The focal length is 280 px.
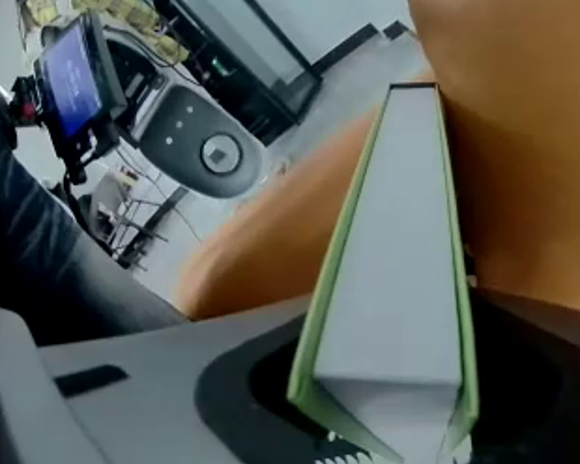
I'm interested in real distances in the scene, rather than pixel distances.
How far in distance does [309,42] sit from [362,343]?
6.314ft

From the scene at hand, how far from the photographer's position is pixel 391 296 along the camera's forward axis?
0.08 meters

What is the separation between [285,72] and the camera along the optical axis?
1.74 m

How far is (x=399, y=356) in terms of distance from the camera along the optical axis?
0.07 meters

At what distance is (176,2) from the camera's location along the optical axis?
4.384 feet

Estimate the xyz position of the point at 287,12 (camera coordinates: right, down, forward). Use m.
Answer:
(-0.119, -1.282, 1.445)

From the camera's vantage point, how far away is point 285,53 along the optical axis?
1.64 metres

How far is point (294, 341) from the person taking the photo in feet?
0.27

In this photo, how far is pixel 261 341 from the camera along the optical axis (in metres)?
0.08

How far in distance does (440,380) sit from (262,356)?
0.04 meters

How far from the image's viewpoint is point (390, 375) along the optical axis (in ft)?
0.22

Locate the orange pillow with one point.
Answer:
(571,118)

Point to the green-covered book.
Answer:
[395, 249]

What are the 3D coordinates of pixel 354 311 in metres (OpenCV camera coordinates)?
(0.018, 0.024, 0.083)
